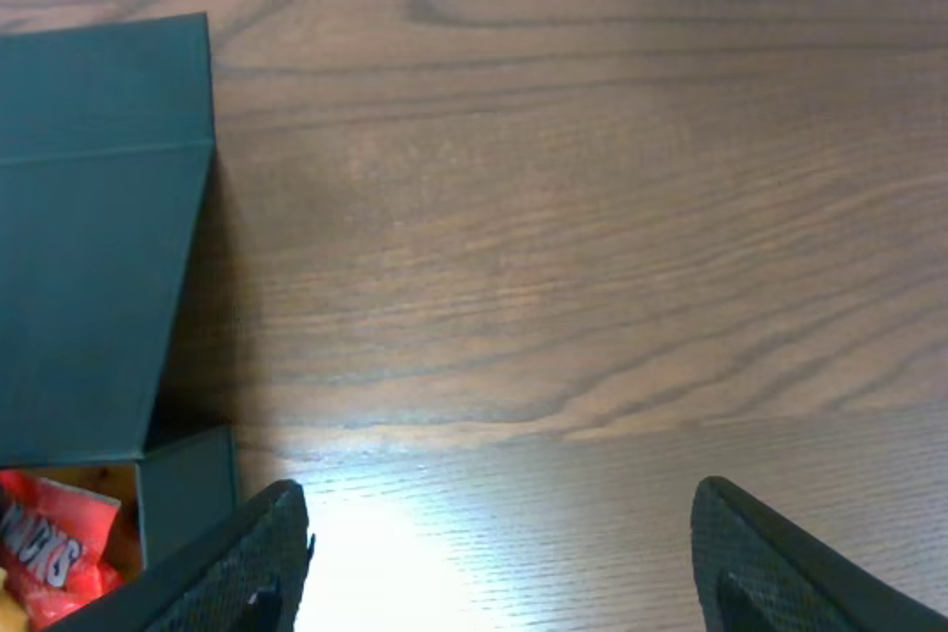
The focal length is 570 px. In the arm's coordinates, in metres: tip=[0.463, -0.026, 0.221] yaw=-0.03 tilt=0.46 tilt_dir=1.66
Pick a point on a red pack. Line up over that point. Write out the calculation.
Red pack: at (53, 532)
Going straight down, the gripper lands at: (516, 386)
Gap right in the image ≈ -0.209 m
Gap up in the image ≈ -0.062 m
Image right, in the arm's axes = (cos(yaw), sin(yaw)) = (cos(-0.03), sin(-0.03)) = (1.000, -0.030)
Image up, in the arm's axes = (-sin(yaw), cos(yaw)) = (0.030, 1.000)
Move = gap right * image right + gap up * image up = -0.209 * (1.000, -0.030) + (-0.062) * (0.030, 1.000) = (-0.211, -0.056) m
Target = tip + move = (0.463, -0.026) + (-0.211, -0.056) = (0.252, -0.082) m
Distance to move = sqrt((-0.211)^2 + (-0.056)^2) = 0.218 m
Already lined up (within 0.02 m)? 0.218 >= 0.02, so no
